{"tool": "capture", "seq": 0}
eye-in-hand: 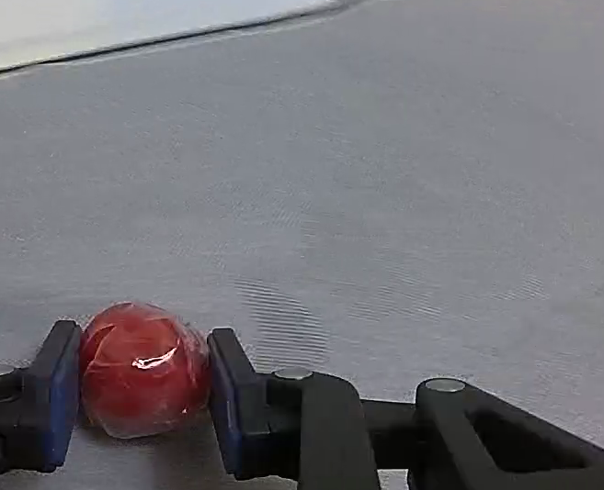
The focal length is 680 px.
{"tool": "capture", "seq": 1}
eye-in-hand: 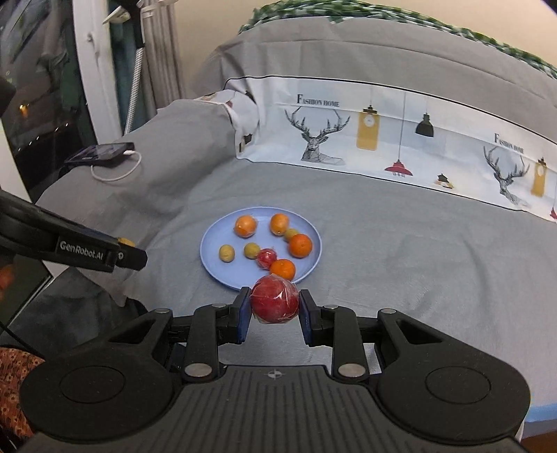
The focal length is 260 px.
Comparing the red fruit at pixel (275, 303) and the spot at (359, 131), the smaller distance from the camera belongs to the red fruit at pixel (275, 303).
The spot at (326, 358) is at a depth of 295 mm.
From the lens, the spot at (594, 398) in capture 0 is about 171 mm away.
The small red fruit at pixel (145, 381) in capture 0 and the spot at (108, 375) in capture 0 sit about 7 mm from each other.
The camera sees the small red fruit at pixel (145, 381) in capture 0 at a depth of 123 mm.
